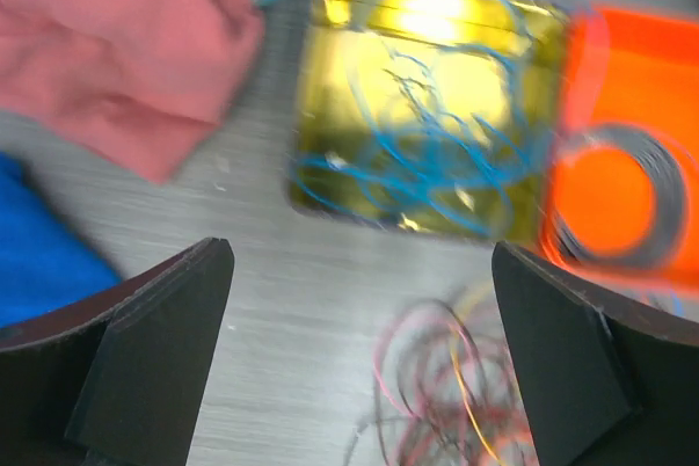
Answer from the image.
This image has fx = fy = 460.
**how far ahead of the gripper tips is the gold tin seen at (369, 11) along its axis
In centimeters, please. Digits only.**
23.9

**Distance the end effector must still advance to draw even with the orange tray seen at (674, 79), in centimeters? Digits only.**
22.5

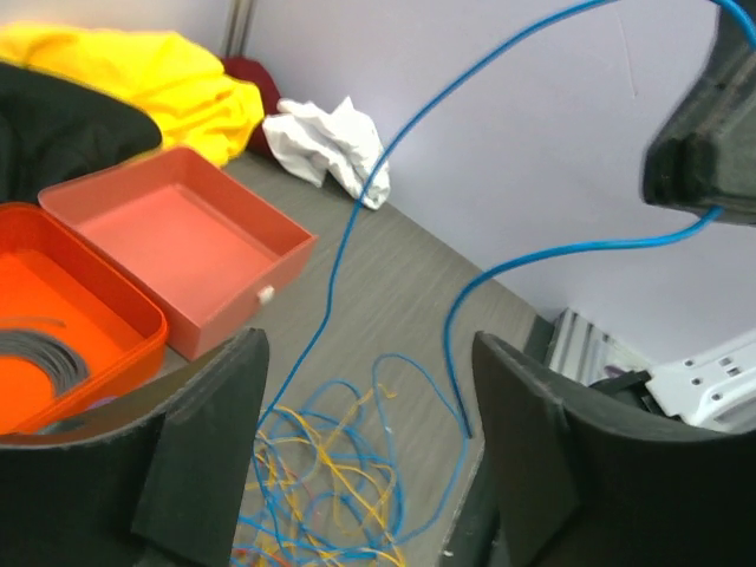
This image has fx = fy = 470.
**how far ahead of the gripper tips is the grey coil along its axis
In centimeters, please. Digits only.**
12.0

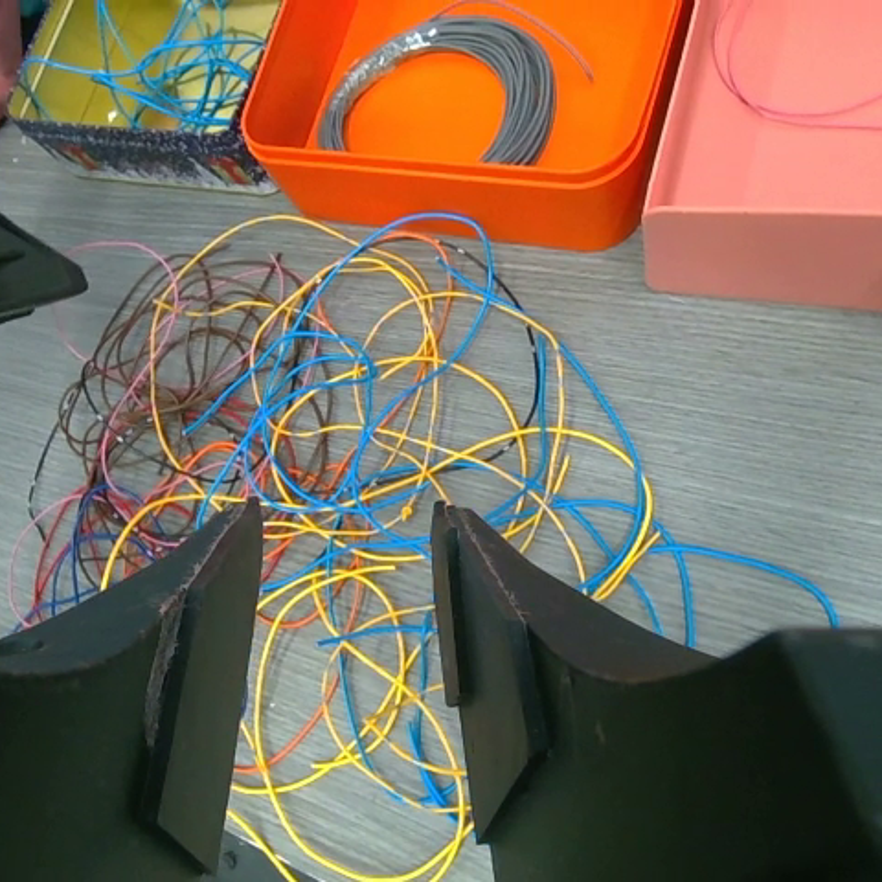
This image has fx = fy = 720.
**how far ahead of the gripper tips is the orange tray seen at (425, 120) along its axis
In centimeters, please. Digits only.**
28.2

